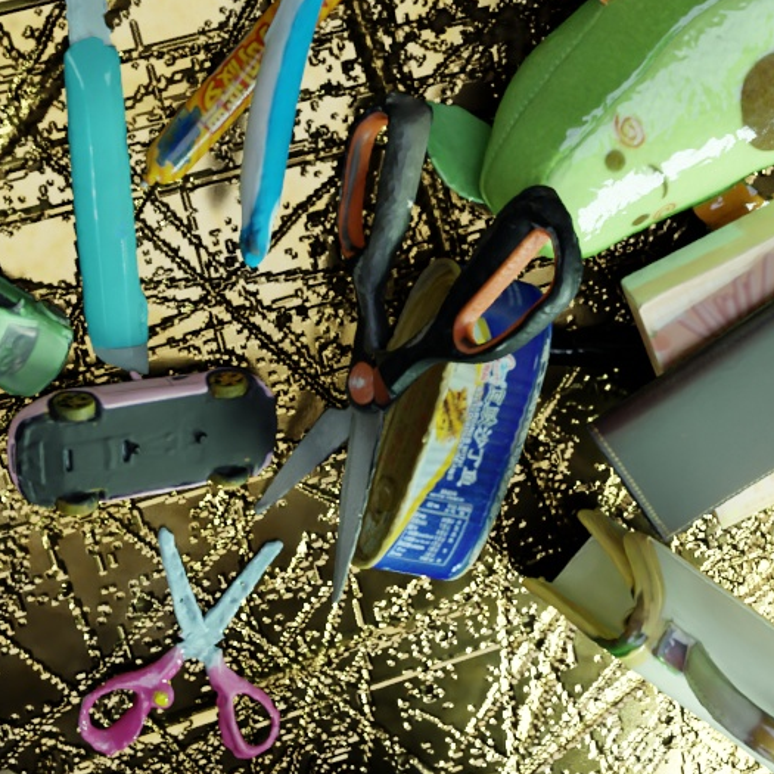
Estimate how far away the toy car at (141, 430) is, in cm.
61.0
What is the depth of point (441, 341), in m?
0.57
